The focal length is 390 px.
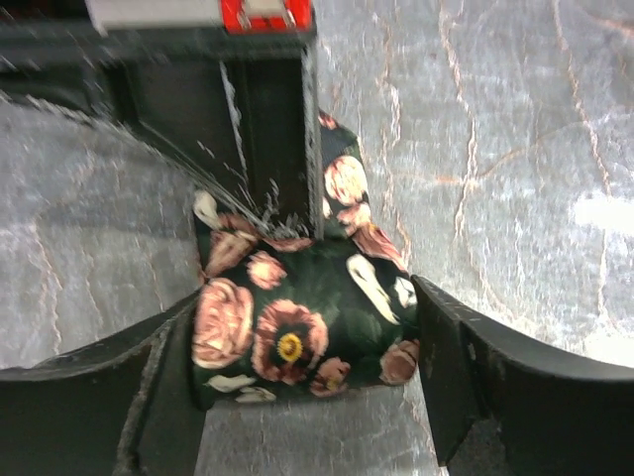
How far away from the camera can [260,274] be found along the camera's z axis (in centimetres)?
11.9

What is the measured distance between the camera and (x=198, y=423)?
0.381 feet

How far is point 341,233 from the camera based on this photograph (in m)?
0.145

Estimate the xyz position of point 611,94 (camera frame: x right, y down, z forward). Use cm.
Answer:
(16.3, -8.2, 21.7)

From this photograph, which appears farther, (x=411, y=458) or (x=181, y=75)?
(x=411, y=458)

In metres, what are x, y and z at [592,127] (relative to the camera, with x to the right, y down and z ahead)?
(0.146, -0.061, 0.208)

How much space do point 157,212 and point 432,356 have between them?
0.129m

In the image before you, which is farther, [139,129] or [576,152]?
[576,152]

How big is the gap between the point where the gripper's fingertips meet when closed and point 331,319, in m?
0.035

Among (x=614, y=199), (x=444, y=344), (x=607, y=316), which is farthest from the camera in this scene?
(x=614, y=199)

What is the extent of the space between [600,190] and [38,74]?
0.776ft

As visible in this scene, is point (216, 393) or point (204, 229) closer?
point (216, 393)

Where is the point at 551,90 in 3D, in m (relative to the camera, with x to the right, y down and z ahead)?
(0.127, -0.083, 0.214)

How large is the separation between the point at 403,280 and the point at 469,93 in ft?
0.437

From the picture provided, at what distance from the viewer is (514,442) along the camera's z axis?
70mm

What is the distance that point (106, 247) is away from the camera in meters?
0.165

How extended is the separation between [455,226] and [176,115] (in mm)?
128

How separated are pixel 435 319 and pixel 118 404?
0.279 ft

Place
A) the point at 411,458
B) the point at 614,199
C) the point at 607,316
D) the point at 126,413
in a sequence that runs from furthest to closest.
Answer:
the point at 614,199 > the point at 607,316 > the point at 411,458 > the point at 126,413

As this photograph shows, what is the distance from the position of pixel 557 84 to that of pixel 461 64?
2.19 inches

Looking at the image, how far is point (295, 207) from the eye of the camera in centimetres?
13.5

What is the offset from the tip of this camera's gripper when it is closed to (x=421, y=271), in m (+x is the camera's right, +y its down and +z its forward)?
(0.045, -0.004, 0.024)

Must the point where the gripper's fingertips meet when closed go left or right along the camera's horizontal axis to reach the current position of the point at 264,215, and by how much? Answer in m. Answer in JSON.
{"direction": "left", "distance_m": 0.019}

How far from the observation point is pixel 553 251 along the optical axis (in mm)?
181

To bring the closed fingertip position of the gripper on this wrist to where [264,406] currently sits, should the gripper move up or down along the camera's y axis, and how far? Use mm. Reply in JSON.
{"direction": "down", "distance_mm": 46}

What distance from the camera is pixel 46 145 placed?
179 mm

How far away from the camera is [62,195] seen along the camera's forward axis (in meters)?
0.172
